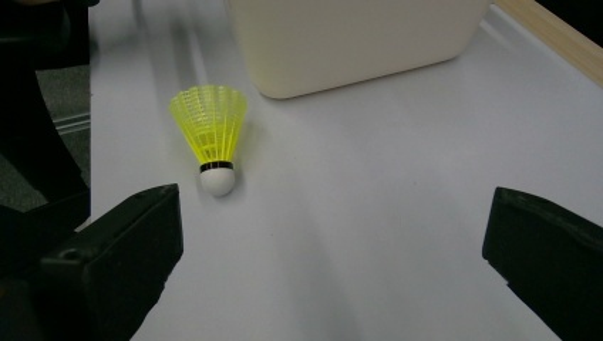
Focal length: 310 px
Prompt: What's the length of the vector from pixel <265, 219> to the shuttlecock at pixel <212, 134>?
a) 0.054 meters
b) 0.037 meters
c) 0.078 meters
d) 0.115 meters
Response: c)

Prompt: Between the shuttlecock at pixel <212, 134> and pixel <49, 80>, how much farther out is the latter?
a) 0.556 meters
b) 1.071 meters
c) 2.060 meters
d) 3.963 meters
Response: b)

Prompt: How far is the bin at pixel <356, 43> from me, looking through this camera?
a) 0.990 meters
b) 0.517 meters
c) 0.141 meters
d) 0.270 meters
Response: d)

Prompt: Between pixel <104, 81> and pixel <265, 60>, which is nearer the lens?
a) pixel <104, 81>
b) pixel <265, 60>
Response: b)

Prompt: From this vantage point, how far off is pixel <265, 219>?
a) 0.147 meters
b) 0.400 meters
c) 0.243 meters
Response: c)

